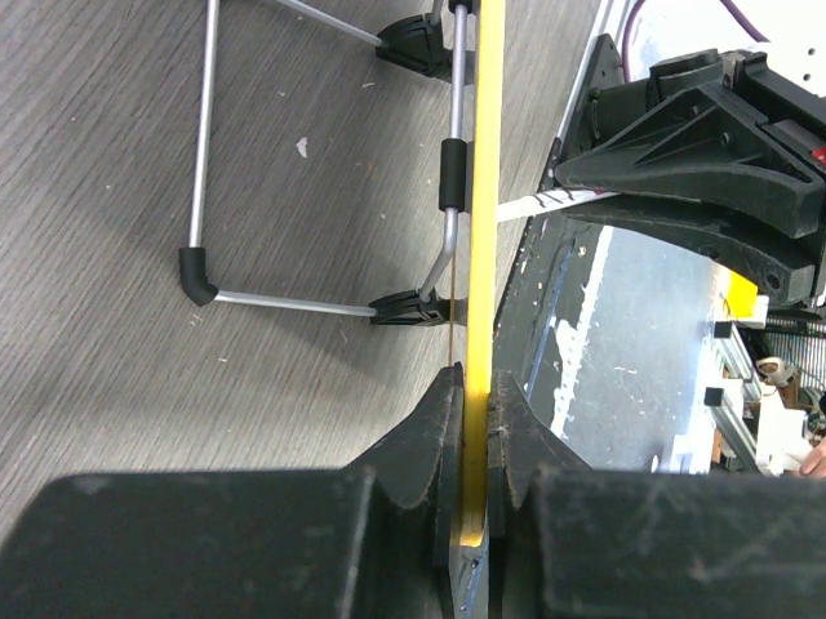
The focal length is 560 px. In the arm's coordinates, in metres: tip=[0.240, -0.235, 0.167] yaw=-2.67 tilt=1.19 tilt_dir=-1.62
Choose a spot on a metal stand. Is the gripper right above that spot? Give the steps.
Metal stand: pixel (405, 45)
Going straight down, the gripper lands at: (201, 368)
Offset right in the picture ≈ 0.103 m
Offset up in the picture ≈ 0.186 m
Picture right, in the arm's axes = (cos(yaw), sin(yaw)) = (cos(-2.67), sin(-2.67)) = (-0.891, -0.454)
Picture up, in the arm's axes = (-sin(yaw), cos(yaw)) = (0.454, -0.891)
Move = offset right * picture right + offset up * picture up = 0.103 * (-0.891, -0.454) + 0.186 * (0.454, -0.891) = (-0.007, -0.212) m
New position = tip + move = (0.240, -0.235) + (-0.007, -0.212) = (0.233, -0.447) m
Distance to move = sqrt((-0.007)^2 + (-0.212)^2) = 0.212 m
Lined up (within 0.02 m)? 0.212 >= 0.02, so no
